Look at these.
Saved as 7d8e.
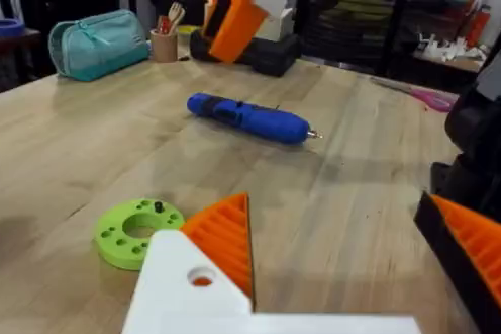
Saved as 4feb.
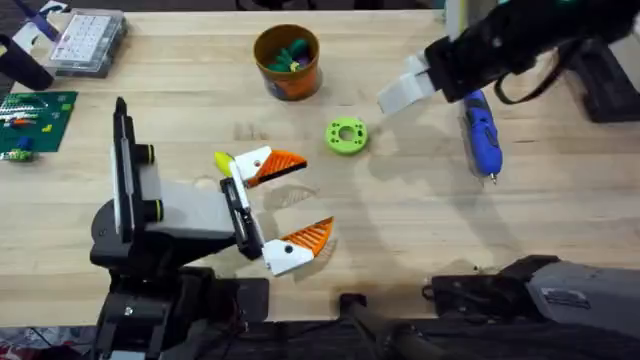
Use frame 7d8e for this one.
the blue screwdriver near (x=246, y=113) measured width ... 5 centimetres.
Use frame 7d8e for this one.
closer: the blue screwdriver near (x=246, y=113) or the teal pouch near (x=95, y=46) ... The blue screwdriver.
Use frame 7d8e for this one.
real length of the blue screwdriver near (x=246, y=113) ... 22 centimetres.
